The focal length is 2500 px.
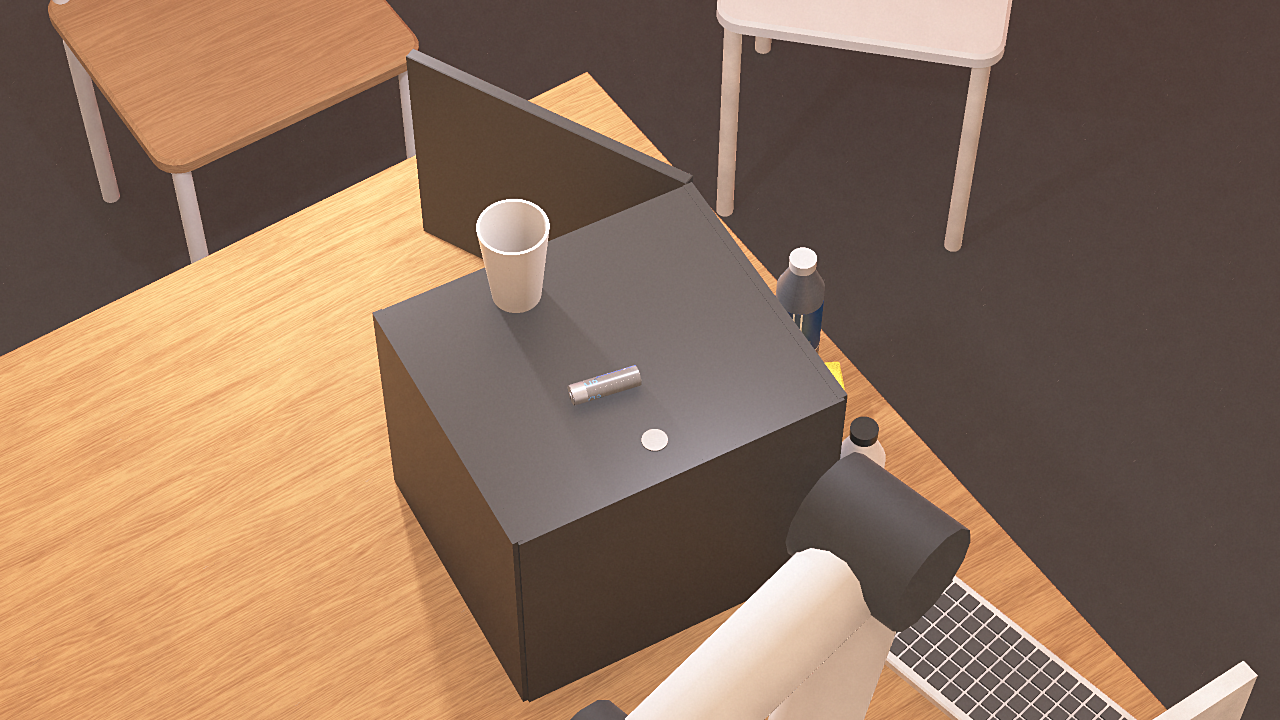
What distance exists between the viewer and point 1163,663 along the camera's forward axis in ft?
11.92

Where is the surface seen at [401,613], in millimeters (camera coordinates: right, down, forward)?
(-253, 269, 2652)

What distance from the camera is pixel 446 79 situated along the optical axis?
8.927ft

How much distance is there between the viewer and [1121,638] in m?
3.66

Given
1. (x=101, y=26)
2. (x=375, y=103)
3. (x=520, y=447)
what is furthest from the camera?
(x=375, y=103)

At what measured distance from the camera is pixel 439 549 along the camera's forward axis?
2.67 meters

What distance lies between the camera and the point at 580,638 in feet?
8.34

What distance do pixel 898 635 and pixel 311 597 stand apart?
623 mm

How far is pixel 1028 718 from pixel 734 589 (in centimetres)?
33.1

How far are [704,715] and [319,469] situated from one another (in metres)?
0.85

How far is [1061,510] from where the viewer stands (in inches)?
149.30

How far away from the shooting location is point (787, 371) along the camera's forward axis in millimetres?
2473

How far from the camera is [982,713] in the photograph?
8.407 feet

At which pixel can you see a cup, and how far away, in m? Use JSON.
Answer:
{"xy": [514, 252], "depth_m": 2.518}

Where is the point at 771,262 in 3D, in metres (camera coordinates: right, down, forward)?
(0.215, -0.159, 4.083)

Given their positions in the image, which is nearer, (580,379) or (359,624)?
(580,379)

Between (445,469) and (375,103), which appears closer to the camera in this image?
(445,469)

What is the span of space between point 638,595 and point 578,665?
109mm
